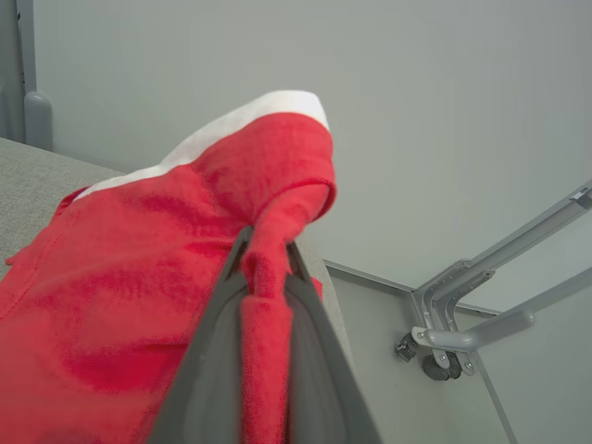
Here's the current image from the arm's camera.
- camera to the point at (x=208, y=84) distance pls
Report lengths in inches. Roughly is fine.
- 18in from the camera.
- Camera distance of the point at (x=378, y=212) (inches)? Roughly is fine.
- 27in, roughly.
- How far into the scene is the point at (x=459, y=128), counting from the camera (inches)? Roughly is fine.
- Maybe 22in.
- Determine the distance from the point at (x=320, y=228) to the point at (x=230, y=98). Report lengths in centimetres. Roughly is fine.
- It comes to 35cm.
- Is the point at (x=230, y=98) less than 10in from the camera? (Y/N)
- N
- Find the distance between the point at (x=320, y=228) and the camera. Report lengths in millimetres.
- Around 709mm.
